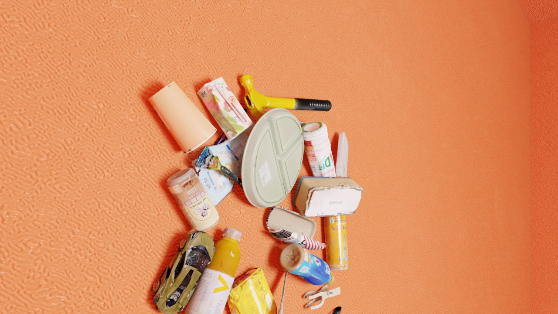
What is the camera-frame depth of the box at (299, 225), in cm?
94.2
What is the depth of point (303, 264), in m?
0.922
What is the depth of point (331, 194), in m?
0.964
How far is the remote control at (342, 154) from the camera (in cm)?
109.1
